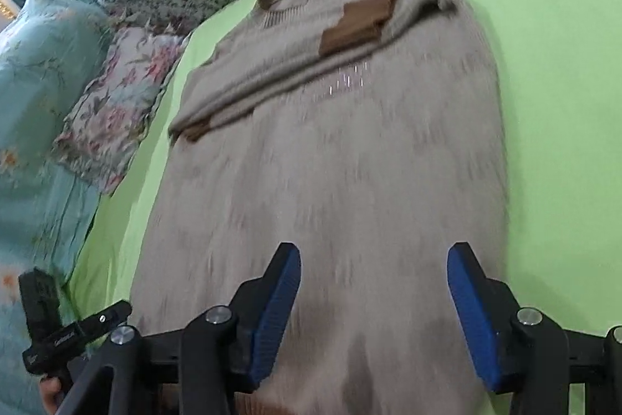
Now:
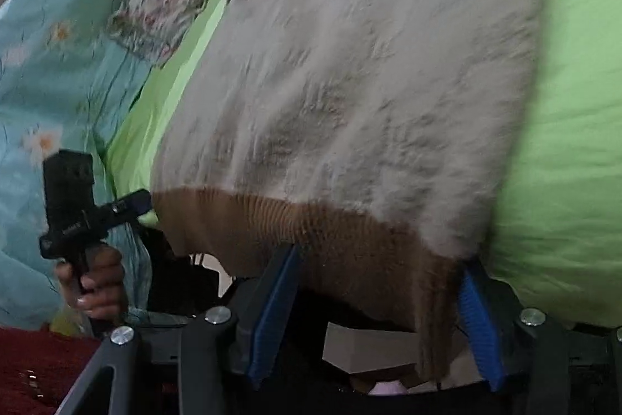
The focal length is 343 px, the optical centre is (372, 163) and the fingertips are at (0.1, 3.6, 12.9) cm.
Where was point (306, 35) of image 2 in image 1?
[264, 238]
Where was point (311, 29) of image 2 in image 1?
[268, 231]
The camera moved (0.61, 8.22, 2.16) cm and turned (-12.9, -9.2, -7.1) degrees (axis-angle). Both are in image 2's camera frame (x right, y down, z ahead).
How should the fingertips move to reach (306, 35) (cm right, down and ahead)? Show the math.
In image 1: (264, 238)
Lens distortion: too large to triangulate
Depth ≈ 22.5 cm
Right of the camera ≈ -4.6 cm
Down from the camera ≈ -9.0 cm
Offset = (right, down, depth) − fingertips = (-4.6, -9.0, 22.5) − (0.1, 3.6, 12.9) = (-4.7, -12.6, 9.6) cm
Between the fingers? no
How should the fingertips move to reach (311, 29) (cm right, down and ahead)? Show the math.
In image 1: (268, 231)
Lens distortion: too large to triangulate
Depth ≈ 22.7 cm
Right of the camera ≈ -4.3 cm
Down from the camera ≈ -9.5 cm
Offset = (right, down, depth) − fingertips = (-4.3, -9.5, 22.7) − (0.1, 3.6, 12.9) = (-4.4, -13.1, 9.8) cm
Between the fingers? no
